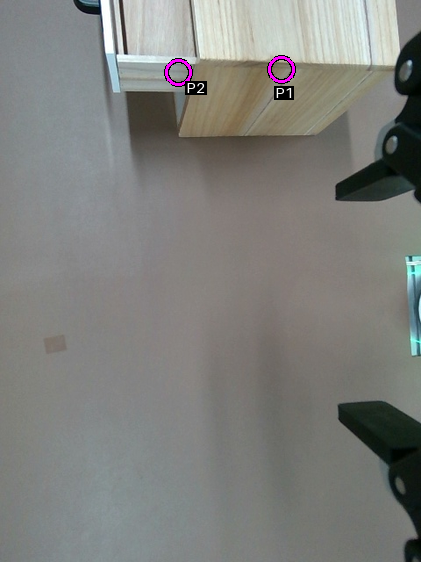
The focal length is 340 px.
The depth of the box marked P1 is 41.1 cm.
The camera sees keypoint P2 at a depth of 42.0 cm.
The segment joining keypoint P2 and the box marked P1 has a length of 12.6 cm.
